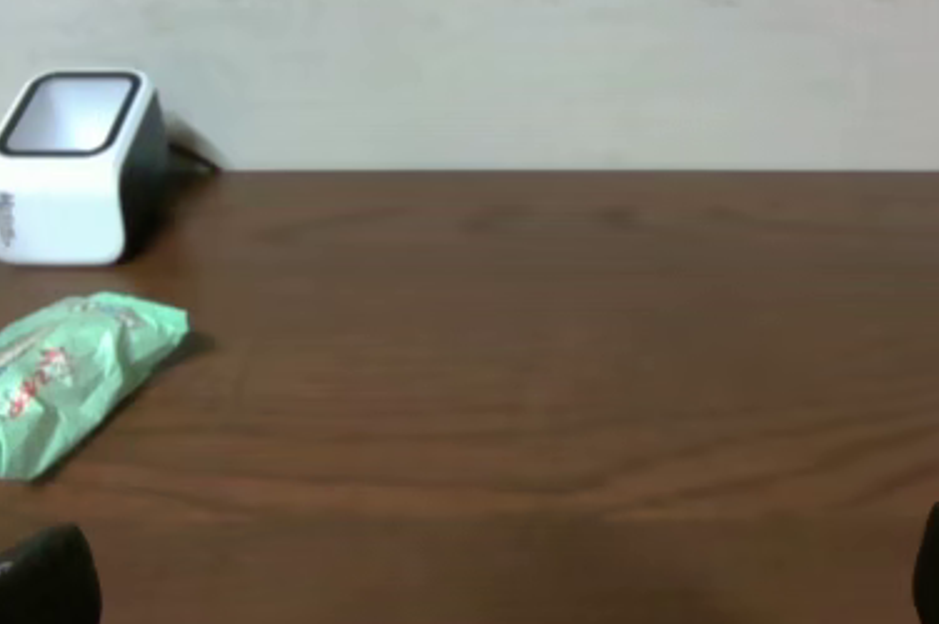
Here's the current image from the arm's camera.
Question: The mint-green packet: nearer than 500 mm to the end effector's fingertips? (Y/N)
Answer: Y

Question: Sideways distance, fingertips to the white barcode scanner (millimeters)?
Answer: 240 mm left

Question: Robot, how far forward along the gripper's axis is the white barcode scanner from your fingertips (millimeters)?
Answer: Around 373 mm

